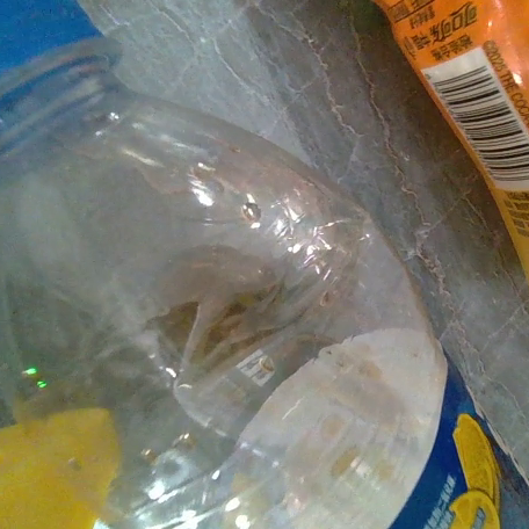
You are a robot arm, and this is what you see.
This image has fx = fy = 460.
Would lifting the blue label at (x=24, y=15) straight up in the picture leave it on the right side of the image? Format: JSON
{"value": "no"}
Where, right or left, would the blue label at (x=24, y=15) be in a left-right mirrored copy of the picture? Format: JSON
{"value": "right"}
